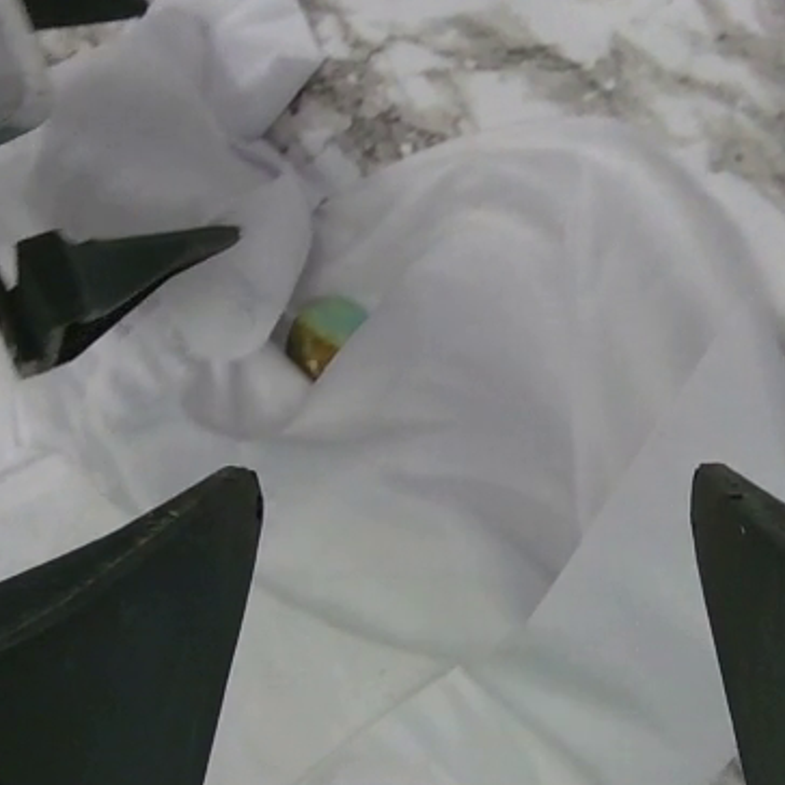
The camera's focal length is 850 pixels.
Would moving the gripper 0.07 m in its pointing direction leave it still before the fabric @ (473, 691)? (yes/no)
no

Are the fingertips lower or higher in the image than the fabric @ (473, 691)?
higher

